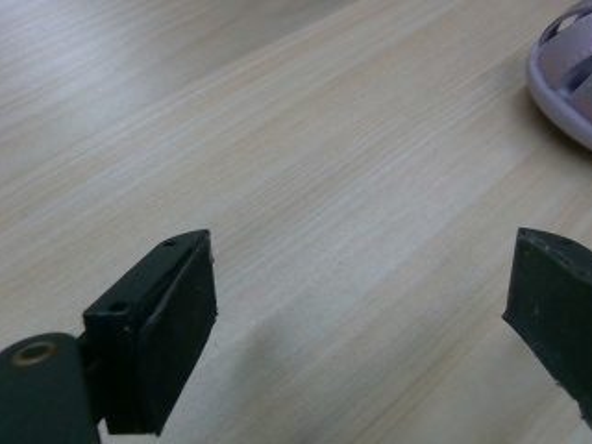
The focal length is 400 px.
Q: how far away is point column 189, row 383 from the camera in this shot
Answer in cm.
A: 12.2 cm
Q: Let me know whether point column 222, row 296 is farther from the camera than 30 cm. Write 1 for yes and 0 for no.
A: 0
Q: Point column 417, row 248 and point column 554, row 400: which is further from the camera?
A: Point column 417, row 248
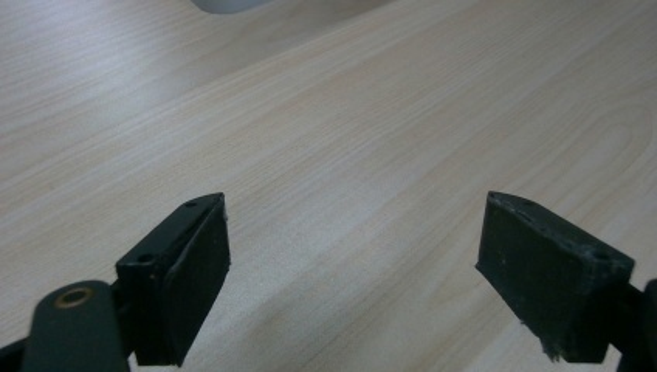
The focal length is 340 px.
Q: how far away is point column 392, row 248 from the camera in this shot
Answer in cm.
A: 13.9 cm
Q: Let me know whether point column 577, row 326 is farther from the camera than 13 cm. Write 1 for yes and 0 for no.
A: 0
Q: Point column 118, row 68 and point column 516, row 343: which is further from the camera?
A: Point column 118, row 68
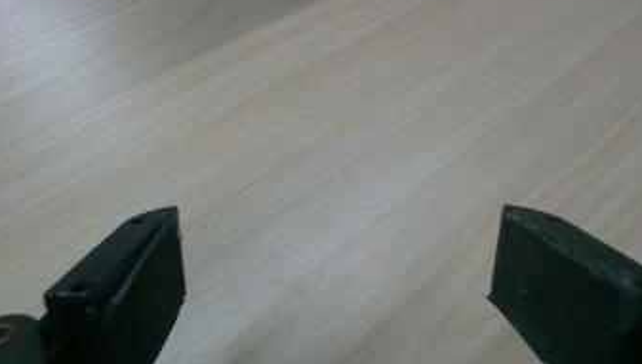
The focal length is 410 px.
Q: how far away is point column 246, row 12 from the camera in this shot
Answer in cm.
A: 22.0 cm
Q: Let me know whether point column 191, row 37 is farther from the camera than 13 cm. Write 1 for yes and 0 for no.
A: 1
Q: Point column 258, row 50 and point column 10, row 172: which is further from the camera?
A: Point column 258, row 50
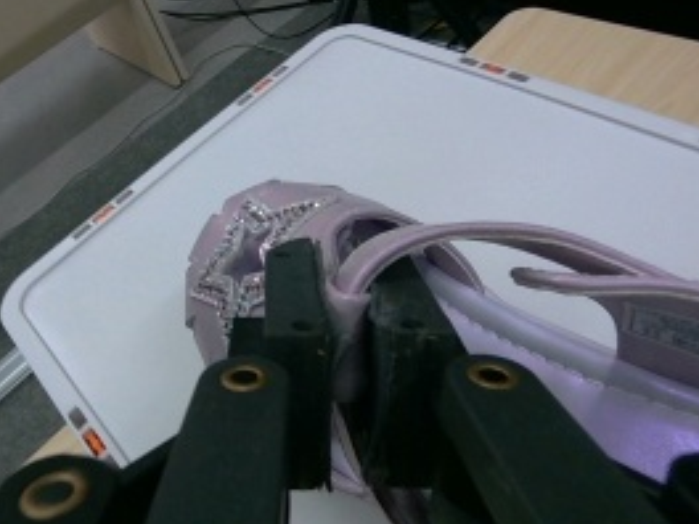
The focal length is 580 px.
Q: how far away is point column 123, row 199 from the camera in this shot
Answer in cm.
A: 27.4 cm
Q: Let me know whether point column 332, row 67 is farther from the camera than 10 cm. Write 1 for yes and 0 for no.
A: 1
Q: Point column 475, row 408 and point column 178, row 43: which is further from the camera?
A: Point column 178, row 43
